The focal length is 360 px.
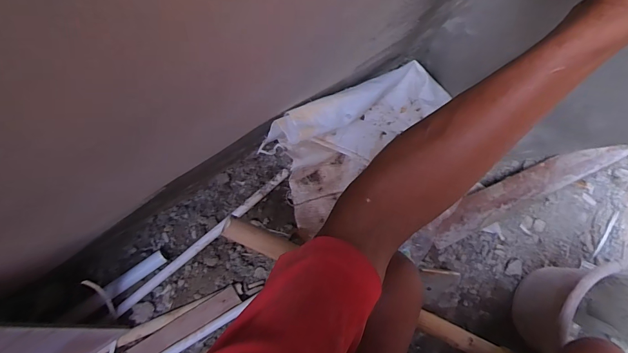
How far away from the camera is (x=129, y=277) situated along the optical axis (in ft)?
2.013

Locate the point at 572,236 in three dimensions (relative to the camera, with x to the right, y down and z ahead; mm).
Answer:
(562, 131, 786)

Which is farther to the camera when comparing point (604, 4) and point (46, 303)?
point (46, 303)

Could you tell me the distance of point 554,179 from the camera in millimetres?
790

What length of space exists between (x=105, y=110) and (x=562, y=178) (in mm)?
885

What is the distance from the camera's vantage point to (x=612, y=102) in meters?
0.397

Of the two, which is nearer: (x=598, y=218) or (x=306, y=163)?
(x=306, y=163)

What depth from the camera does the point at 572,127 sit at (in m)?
0.457

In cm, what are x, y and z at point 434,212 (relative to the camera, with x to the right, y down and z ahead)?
(10.6, 3.1, 31.5)

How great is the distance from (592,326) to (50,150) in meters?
0.890

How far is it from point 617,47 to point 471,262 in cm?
56.4

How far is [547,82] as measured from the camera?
248 mm

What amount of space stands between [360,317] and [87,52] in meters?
0.247

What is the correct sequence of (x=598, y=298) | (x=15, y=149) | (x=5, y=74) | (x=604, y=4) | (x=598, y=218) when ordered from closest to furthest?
(x=5, y=74)
(x=15, y=149)
(x=604, y=4)
(x=598, y=298)
(x=598, y=218)

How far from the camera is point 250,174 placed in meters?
0.693

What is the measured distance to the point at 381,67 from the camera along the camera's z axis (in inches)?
25.66

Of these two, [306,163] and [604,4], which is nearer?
[604,4]

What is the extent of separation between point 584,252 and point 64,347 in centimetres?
98.2

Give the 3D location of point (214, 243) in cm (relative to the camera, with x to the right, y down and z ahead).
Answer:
(-18.4, 12.5, 66.8)

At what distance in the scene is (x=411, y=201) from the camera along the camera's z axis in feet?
0.975

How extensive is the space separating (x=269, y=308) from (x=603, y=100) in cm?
42.3

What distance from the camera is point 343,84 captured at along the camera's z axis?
0.578 metres

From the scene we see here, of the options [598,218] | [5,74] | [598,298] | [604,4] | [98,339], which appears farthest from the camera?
[598,218]
